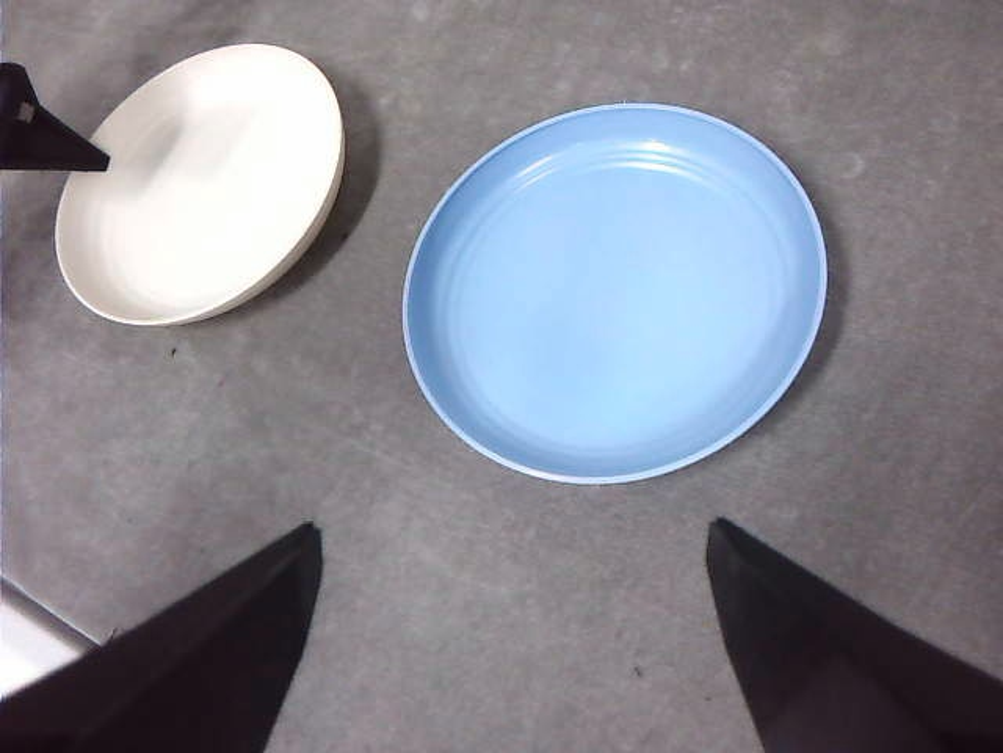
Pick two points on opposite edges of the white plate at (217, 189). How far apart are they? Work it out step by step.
Physical size ≈ 19.6 cm
Edges: (85, 305), (319, 71)
Size in pixels = √((319 - 85)² + (305 - 71)²) = 331 px
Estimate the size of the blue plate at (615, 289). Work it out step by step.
Physical size ≈ 19.7 cm
Edges: (405, 293), (823, 293)
Size in pixels = 823 - 405 = 418 px
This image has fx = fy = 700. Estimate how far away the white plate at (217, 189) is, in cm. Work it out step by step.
Distance = focal length × physical size / size in pixels = 700 × 19.6 / 331 = 41.5 cm
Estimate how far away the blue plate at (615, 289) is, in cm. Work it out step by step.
Distance = focal length × physical size / size in pixels = 700 × 19.7 / 418 = 33.0 cm
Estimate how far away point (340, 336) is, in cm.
39.5
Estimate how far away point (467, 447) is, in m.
0.35
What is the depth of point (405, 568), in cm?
33.7
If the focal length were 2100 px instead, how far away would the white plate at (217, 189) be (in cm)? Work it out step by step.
Distance = focal length × physical size / size in pixels = 2100 × 19.6 / 331 = 124.4 cm
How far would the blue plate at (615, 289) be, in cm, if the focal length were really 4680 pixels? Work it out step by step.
Distance = focal length × physical size / size in pixels = 4680 × 19.7 / 418 = 220.6 cm
